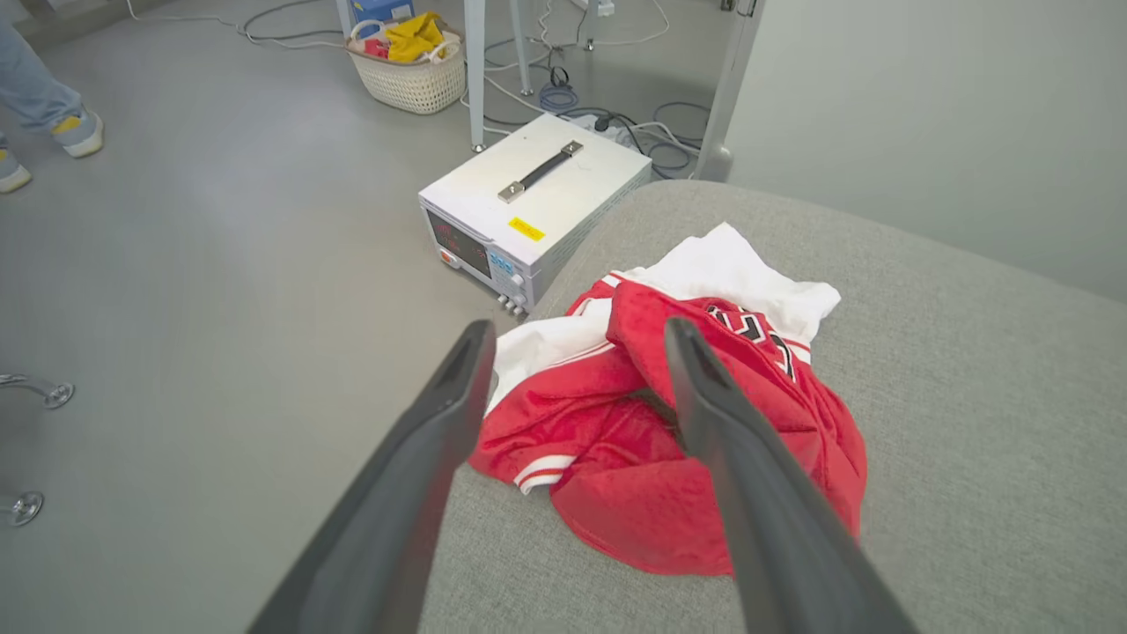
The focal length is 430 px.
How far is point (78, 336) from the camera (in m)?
0.75
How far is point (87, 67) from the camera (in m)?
1.42
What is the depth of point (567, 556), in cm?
23.4
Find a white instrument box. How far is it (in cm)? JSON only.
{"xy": [537, 202], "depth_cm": 69.5}
